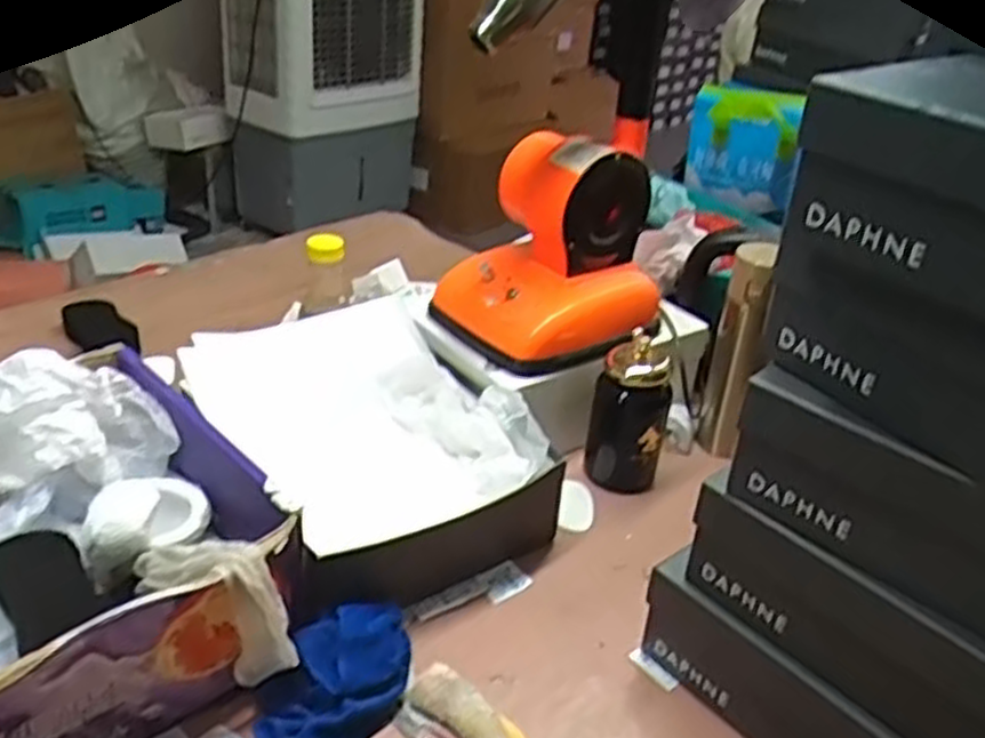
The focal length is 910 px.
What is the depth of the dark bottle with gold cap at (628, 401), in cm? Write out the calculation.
Edges: (643, 328), (611, 492)
Physical size: about 17.5 cm
Size in pixels = sqrt((643 - 611)^2 + (492 - 328)^2) = 167 px
Depth = focal length * physical size / size in pixels = 910 * 17.5 / 167 = 95.4 cm
